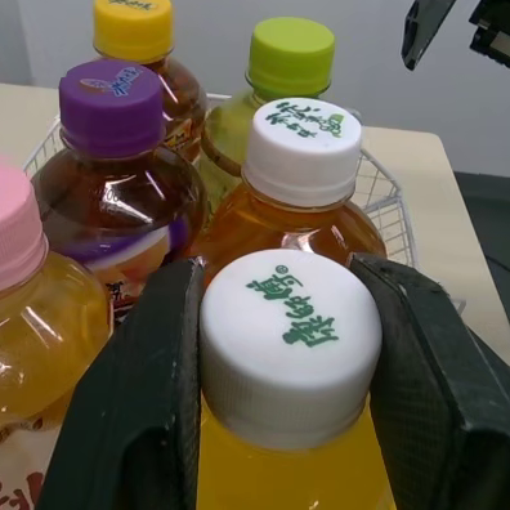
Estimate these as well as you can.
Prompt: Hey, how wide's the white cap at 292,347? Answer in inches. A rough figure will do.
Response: around 1 inch

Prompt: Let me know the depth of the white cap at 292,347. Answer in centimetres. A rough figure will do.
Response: around 8 centimetres

